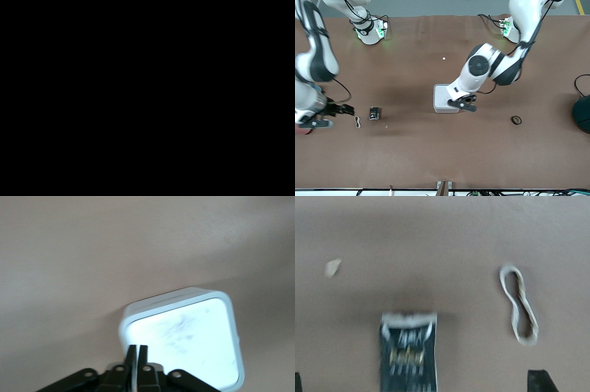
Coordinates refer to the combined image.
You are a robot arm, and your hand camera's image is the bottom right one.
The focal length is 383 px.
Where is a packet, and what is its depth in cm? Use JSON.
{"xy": [409, 354], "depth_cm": 35.1}
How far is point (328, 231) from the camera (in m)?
0.368
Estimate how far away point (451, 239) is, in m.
0.361
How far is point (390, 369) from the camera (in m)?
0.352
